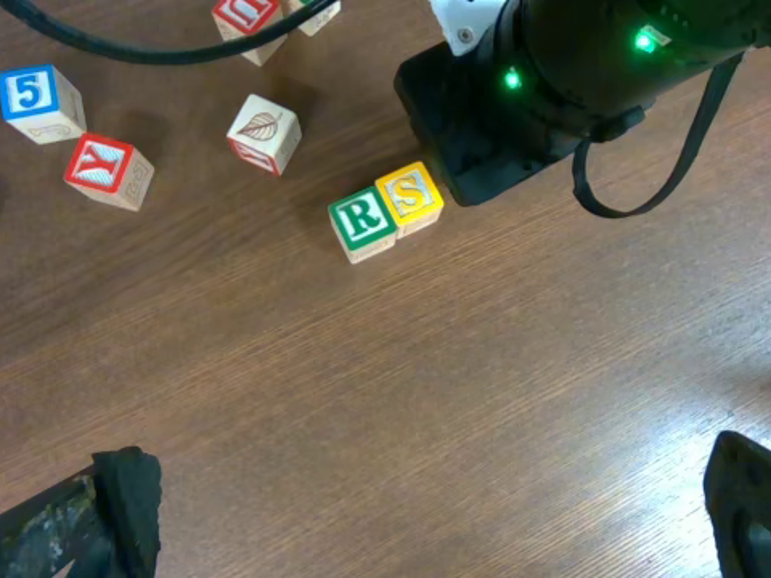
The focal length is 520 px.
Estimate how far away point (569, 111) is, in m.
0.181
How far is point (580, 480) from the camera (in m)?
0.309
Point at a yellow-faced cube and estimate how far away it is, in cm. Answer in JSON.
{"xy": [413, 201], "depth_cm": 29.8}
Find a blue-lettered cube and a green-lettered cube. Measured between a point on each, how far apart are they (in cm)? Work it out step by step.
Blue-lettered cube: pixel (39, 97), depth: about 29.0 cm
Green-lettered cube: pixel (360, 215), depth: about 29.4 cm
Gap in the image plane: about 19.3 cm
Depth gap = 29.4 - 29.0 = 0.4 cm
Straight-line distance = sqrt(gap in the image plane^2 + depth gap^2) = sqrt(19.3^2 + 0.4^2) = 19.3 cm
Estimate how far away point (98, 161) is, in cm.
28.6
